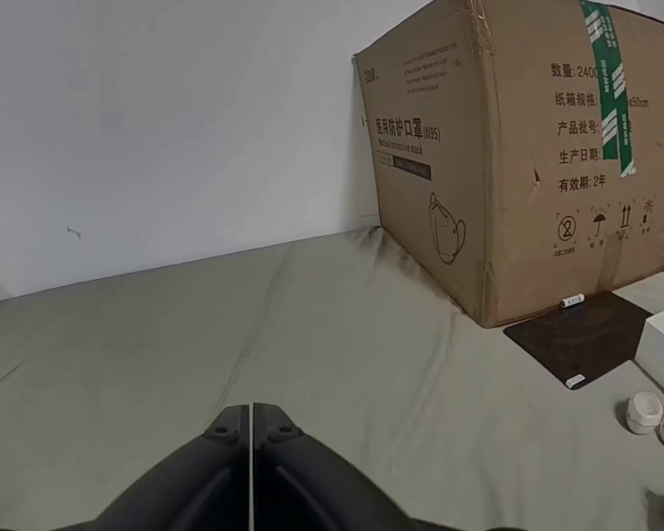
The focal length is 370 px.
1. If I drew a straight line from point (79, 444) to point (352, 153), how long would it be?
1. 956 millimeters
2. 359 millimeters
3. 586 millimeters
1
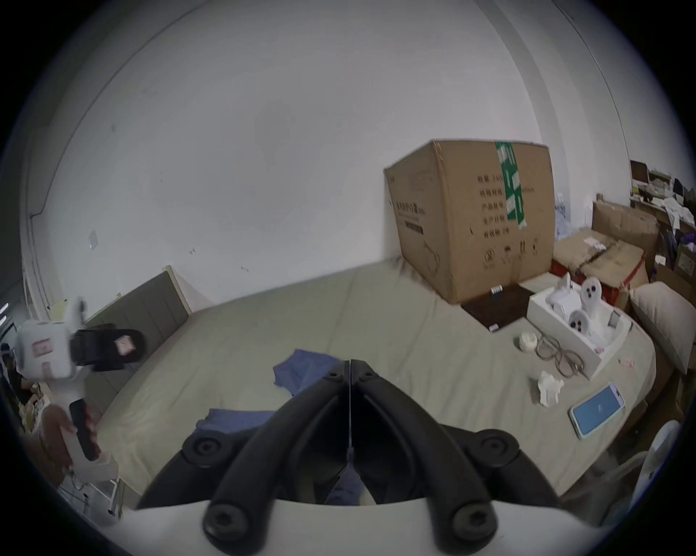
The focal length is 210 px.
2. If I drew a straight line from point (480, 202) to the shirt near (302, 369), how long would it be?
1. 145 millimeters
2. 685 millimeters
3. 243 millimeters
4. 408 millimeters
2
